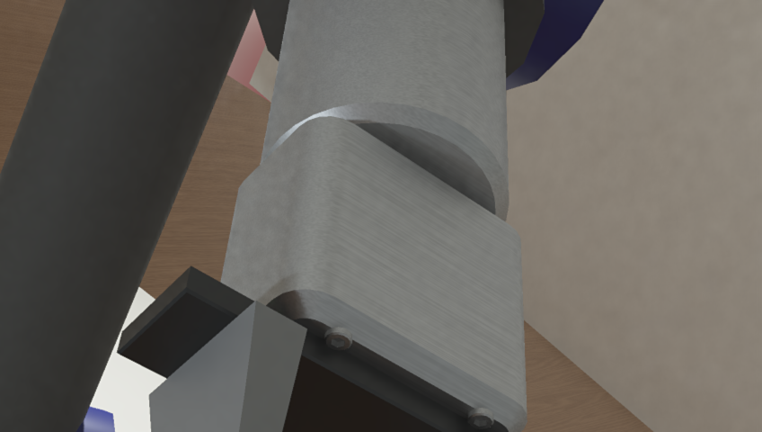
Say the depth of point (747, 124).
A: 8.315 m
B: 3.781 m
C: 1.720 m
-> B
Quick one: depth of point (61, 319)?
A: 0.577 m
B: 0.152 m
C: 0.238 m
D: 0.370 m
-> A
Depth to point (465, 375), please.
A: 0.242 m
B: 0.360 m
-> A
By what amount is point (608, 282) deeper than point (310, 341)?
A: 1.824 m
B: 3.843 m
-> B
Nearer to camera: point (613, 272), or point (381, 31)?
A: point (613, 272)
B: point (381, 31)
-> B
